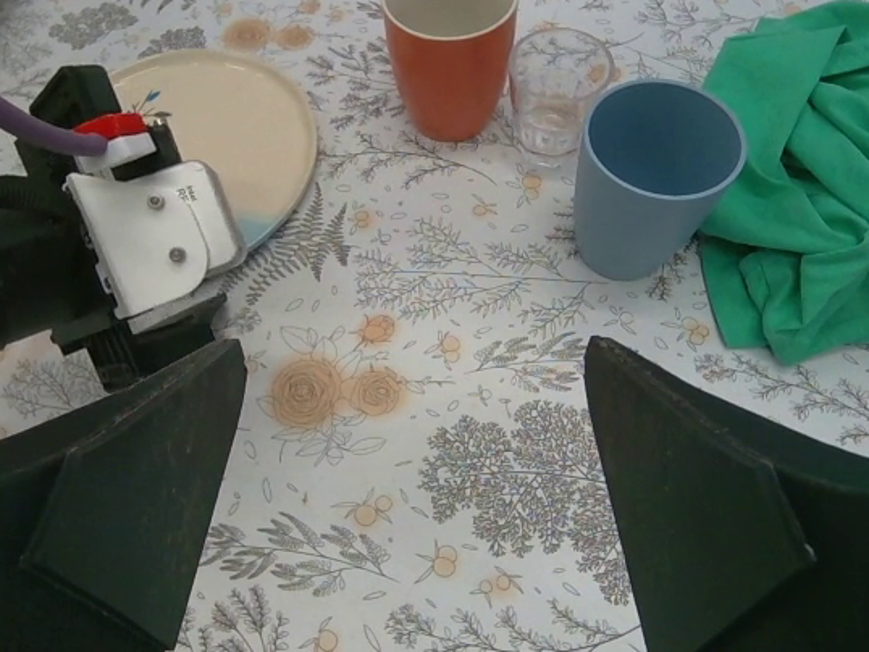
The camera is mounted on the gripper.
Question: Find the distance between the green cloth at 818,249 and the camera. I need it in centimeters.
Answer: 32.2 centimeters.

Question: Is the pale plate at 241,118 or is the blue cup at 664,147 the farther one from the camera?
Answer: The pale plate.

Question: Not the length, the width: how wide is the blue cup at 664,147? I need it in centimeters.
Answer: 7.4 centimeters.

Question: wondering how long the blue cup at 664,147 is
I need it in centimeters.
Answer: 11.2 centimeters.

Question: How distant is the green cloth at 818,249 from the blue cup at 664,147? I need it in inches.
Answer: 3.7 inches.

